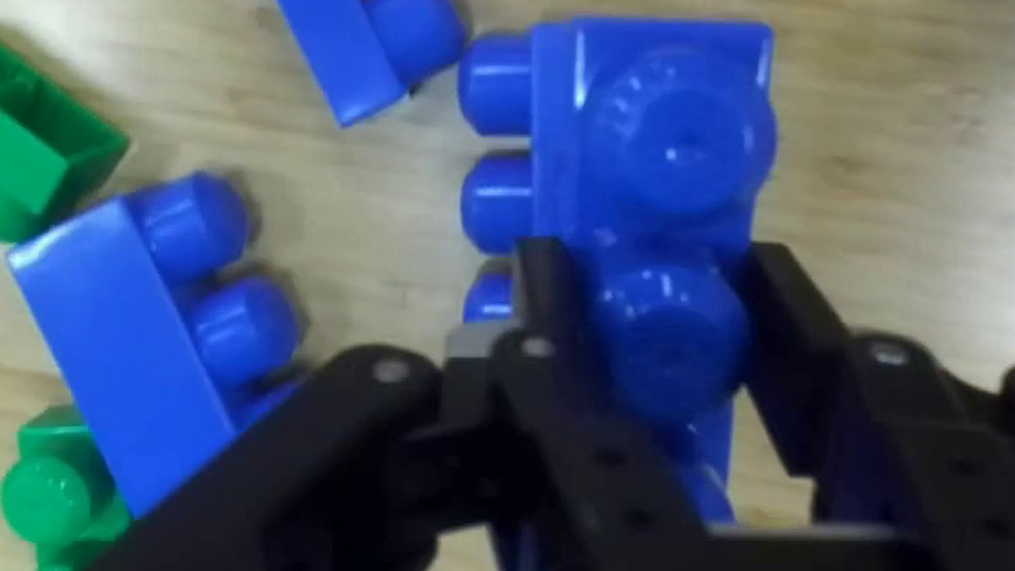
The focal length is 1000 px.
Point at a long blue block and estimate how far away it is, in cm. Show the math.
Position in the image: (166, 349)
Edge pixels: (68, 386), (274, 285)
Size in the image = sqrt((274 - 68)**2 + (386 - 285)**2) = 229 px
Physical size ~ 6.0 cm
Depth = focal length * physical size / size in the image = 1000 * 6.0 / 229 = 26.2 cm
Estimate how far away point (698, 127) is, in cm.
13.9
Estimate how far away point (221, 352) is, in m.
0.267
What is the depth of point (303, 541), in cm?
9.4
